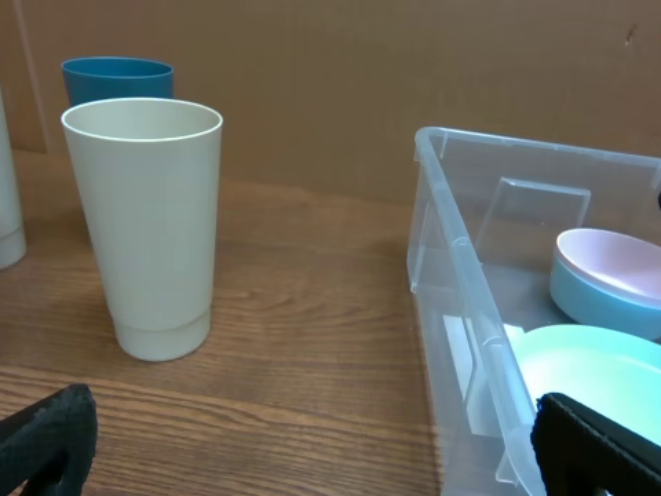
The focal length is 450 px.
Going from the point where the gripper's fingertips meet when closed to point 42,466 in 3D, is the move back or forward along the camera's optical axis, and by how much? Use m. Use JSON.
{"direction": "back", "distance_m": 0.020}

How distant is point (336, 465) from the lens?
26.6cm

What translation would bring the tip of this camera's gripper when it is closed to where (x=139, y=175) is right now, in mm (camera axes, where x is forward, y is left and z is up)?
(138, 97, 72)

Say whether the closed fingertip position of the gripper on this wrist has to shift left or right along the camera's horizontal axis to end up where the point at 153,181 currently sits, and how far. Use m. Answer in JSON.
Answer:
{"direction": "left", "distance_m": 0.092}

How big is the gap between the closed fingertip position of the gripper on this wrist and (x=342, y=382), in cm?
23.7

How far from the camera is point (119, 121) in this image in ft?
0.939

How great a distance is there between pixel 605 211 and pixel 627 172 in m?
0.042

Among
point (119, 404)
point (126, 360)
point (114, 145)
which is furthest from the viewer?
point (126, 360)

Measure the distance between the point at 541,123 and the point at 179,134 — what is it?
0.448 metres

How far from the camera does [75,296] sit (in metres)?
0.367

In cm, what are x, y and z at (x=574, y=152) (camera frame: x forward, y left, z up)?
(43.6, -23.6, 9.2)

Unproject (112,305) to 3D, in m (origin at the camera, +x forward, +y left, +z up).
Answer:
(0.297, 0.147, -0.039)

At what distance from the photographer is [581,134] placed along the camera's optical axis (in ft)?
1.827

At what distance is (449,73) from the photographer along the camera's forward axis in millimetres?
531

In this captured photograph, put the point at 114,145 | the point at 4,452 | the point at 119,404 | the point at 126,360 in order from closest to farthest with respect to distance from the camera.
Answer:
the point at 4,452 → the point at 114,145 → the point at 119,404 → the point at 126,360

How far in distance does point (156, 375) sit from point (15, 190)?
0.718ft

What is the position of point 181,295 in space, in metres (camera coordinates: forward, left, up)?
(0.292, 0.098, -0.031)

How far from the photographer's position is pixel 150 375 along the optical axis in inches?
12.04

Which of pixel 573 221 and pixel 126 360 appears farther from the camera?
pixel 573 221

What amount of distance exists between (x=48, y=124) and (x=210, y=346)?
1.525 ft

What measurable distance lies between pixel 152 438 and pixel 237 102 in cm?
42.6

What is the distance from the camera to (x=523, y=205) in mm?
457

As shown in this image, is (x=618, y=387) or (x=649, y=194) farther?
(x=649, y=194)

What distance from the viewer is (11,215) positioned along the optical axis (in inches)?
14.77

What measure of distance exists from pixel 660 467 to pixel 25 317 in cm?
39.5

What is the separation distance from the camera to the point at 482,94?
0.541 m

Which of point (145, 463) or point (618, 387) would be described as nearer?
point (145, 463)
